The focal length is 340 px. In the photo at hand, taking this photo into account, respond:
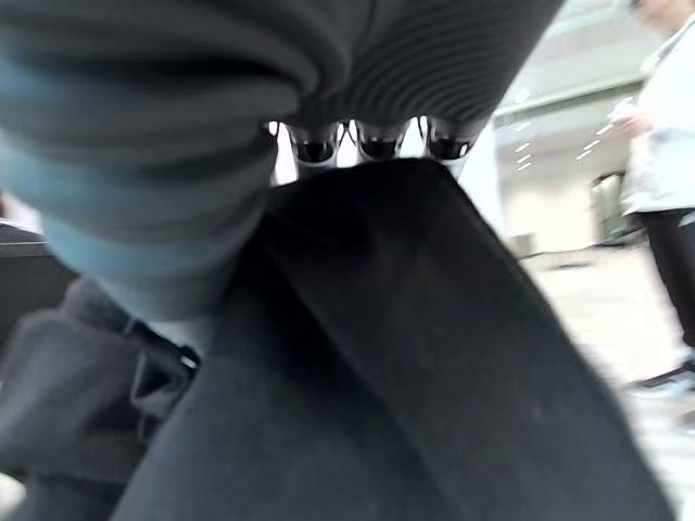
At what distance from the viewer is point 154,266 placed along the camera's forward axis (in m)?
0.069

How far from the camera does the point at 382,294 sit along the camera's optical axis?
79mm

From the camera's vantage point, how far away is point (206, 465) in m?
0.060

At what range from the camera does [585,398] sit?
0.240 feet

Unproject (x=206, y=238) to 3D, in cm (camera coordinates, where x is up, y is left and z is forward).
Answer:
(0.8, 2.5, 6.8)

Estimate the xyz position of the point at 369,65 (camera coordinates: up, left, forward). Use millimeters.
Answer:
(44, -8, 71)

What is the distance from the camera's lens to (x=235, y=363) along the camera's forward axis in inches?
2.78

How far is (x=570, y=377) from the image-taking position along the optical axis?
0.075 m

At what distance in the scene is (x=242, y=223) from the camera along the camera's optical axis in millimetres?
73

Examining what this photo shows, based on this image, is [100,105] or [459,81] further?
[459,81]

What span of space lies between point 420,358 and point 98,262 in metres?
0.068

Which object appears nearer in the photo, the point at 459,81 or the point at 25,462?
the point at 459,81

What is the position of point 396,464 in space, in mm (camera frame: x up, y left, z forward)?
(-35, -12, 64)

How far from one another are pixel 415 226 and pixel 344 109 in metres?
0.034

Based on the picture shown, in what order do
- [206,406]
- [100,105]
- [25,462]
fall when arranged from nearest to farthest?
[100,105], [206,406], [25,462]

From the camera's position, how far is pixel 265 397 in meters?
0.067

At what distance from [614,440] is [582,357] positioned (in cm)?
1.7

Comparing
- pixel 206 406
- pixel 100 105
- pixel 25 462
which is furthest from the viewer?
pixel 25 462

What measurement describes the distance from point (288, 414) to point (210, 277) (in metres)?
0.034

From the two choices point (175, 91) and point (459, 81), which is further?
point (459, 81)

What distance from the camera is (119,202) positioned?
57 mm

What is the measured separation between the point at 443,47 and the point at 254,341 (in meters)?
0.071

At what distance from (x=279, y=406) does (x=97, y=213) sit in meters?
0.047
